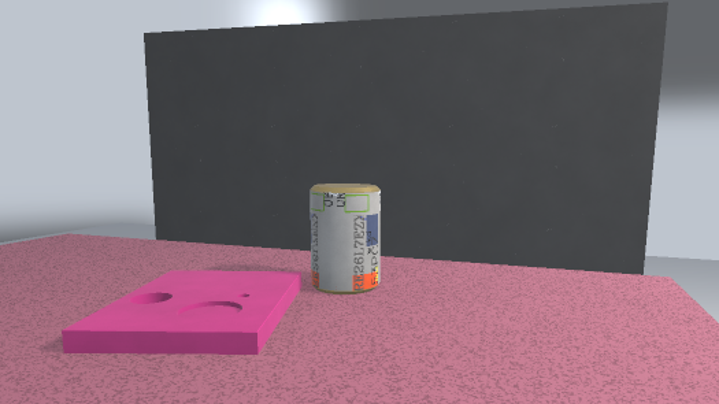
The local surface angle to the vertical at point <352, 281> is 0 degrees.
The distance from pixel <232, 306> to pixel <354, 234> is 138 mm.
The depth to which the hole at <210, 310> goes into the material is 4 mm.
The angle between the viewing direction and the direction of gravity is 84 degrees.
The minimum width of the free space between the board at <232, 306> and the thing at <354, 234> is 10 mm.
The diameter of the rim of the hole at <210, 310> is 50 mm.
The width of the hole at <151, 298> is 34 mm.
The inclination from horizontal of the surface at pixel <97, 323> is 1 degree.
